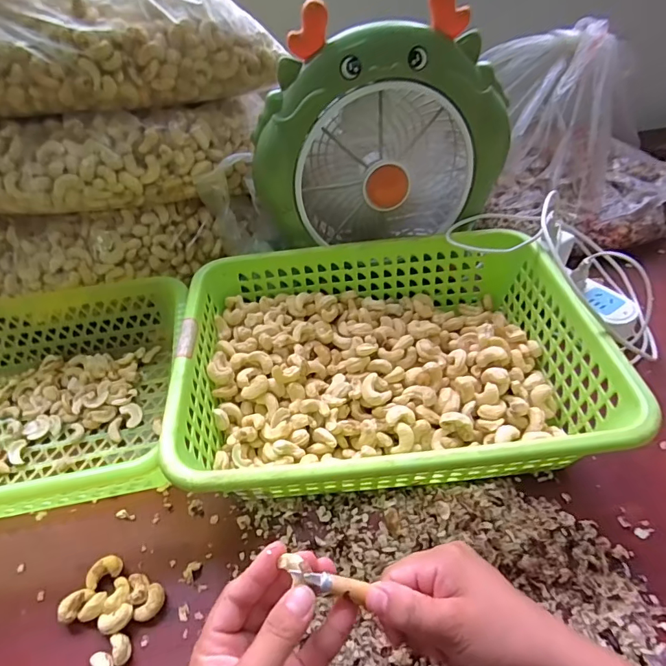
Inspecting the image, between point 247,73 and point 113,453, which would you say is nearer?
point 113,453

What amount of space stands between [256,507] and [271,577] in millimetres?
123

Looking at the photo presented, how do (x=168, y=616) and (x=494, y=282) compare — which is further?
(x=494, y=282)

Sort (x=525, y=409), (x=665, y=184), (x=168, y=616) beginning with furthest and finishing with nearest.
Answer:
(x=665, y=184), (x=525, y=409), (x=168, y=616)

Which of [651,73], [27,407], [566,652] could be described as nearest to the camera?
[566,652]

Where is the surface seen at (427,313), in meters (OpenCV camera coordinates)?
(0.101, -0.021, 0.490)

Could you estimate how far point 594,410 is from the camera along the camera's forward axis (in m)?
0.368

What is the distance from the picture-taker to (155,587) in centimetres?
32.1

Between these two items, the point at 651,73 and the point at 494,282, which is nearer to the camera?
the point at 494,282

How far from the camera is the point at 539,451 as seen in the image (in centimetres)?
30.2

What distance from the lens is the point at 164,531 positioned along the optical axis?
14.23 inches

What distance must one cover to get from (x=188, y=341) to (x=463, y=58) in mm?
365

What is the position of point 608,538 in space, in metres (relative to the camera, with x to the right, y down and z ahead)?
(0.208, 0.156, 0.348)

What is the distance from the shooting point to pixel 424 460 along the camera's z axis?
0.297 meters

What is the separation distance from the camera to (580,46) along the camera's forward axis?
1.834 feet

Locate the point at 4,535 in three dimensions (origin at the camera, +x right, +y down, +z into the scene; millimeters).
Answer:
(-278, 171, 360)

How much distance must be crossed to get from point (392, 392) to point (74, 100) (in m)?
0.407

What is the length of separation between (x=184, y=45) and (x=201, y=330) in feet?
0.898

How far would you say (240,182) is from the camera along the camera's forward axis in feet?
1.692

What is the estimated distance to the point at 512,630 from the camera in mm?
234

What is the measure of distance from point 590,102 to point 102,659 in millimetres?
733

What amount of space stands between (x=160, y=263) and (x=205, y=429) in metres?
0.230

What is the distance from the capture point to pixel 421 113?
54.7 centimetres
